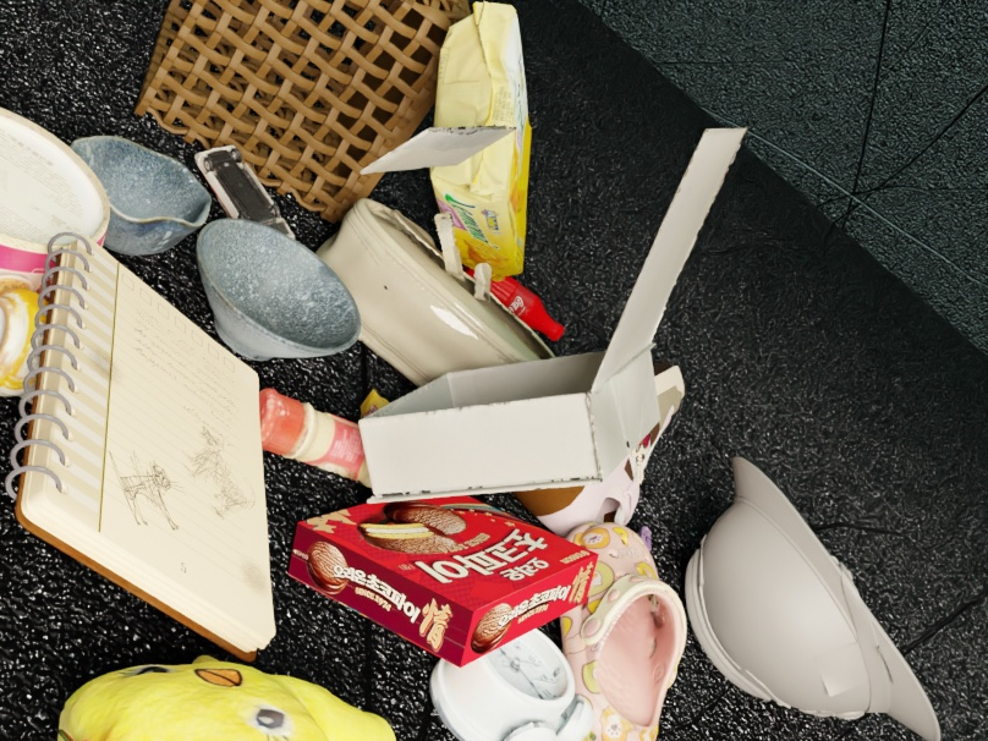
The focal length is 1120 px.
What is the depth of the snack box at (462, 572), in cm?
71.8
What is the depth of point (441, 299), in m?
0.909
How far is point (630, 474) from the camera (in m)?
0.932
